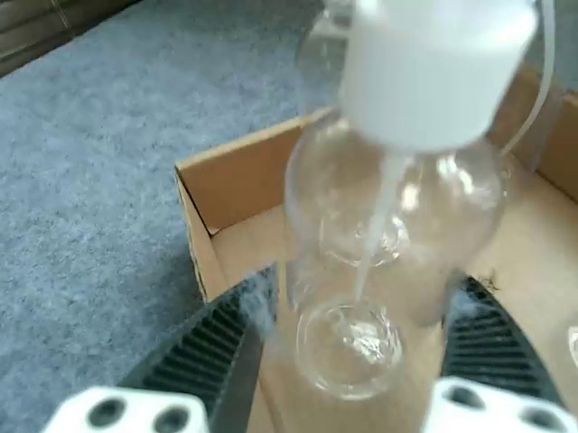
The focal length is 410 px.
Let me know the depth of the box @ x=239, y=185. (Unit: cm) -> 18.0 cm
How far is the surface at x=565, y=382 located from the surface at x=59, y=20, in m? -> 0.482 m
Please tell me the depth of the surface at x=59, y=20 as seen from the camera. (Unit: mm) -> 401 mm
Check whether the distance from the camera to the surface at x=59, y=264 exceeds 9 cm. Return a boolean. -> true
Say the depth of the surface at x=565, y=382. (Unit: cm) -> 12.8 cm
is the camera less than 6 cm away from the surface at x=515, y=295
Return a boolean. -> false
